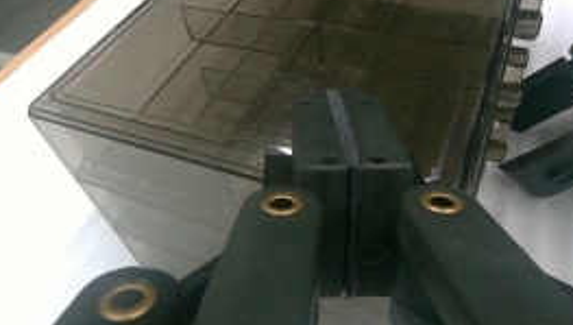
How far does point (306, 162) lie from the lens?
0.086 m

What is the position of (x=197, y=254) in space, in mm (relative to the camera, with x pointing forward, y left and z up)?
(178, 33, -34)

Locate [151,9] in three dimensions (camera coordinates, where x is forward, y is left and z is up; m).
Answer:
(0.189, 0.054, 0.061)

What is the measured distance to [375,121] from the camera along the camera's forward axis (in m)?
0.102

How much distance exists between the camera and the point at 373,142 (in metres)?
0.092

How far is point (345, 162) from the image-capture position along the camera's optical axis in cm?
8.6

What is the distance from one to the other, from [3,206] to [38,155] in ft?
0.121

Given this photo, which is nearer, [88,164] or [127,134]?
[127,134]

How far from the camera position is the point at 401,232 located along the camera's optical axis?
78 millimetres

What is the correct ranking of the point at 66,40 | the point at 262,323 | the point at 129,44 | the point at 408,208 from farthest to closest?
the point at 66,40, the point at 129,44, the point at 408,208, the point at 262,323

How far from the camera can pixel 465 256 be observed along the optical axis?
0.209 ft

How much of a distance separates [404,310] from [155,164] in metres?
0.083

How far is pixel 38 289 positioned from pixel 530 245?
22.6cm

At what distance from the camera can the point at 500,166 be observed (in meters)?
0.211

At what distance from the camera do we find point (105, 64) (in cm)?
17.2

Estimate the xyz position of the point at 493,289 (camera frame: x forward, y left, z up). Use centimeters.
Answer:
(5.7, -2.5, -1.5)

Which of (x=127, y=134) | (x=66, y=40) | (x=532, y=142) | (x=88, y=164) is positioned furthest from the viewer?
(x=66, y=40)

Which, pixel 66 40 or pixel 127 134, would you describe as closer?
pixel 127 134

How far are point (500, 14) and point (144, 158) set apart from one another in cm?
12.0

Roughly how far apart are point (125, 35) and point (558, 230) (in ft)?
0.655

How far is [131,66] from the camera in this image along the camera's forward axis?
0.599 ft

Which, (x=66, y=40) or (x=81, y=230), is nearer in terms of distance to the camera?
(x=81, y=230)
